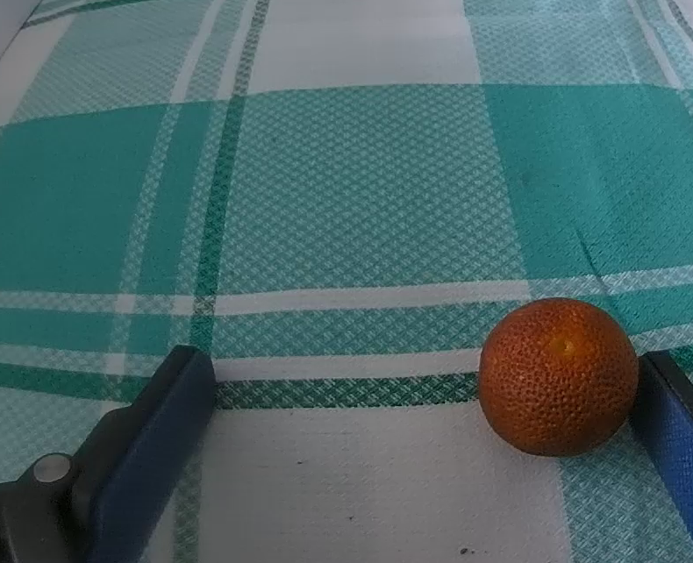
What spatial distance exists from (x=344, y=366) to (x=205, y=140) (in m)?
0.083

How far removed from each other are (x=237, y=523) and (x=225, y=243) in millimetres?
69

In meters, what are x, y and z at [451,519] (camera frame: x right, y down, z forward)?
(0.019, 0.048, 0.099)

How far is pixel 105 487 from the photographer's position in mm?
72

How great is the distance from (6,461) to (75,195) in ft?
0.268

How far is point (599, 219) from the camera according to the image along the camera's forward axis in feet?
0.419

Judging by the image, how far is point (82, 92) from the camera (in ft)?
0.582

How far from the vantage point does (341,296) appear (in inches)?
4.96

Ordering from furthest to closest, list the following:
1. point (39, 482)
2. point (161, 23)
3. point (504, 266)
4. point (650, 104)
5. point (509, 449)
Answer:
point (161, 23) > point (650, 104) > point (504, 266) > point (509, 449) > point (39, 482)

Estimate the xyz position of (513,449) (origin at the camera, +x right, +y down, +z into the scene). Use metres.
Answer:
(0.033, 0.035, 0.104)

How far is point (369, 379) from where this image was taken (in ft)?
0.380

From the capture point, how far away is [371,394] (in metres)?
0.114

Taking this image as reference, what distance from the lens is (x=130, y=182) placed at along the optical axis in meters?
0.151

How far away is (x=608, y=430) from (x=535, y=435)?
14 mm

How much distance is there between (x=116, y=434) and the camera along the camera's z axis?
0.274 feet

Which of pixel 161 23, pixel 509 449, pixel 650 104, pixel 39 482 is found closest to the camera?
pixel 39 482

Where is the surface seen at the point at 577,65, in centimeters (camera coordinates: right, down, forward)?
(7.6, -7.1, 15.8)

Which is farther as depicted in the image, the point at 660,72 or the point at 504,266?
the point at 660,72

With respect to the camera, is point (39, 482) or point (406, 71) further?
point (406, 71)

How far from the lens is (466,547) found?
96 millimetres

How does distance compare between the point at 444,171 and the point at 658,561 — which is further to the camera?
the point at 444,171

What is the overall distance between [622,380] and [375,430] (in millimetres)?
50
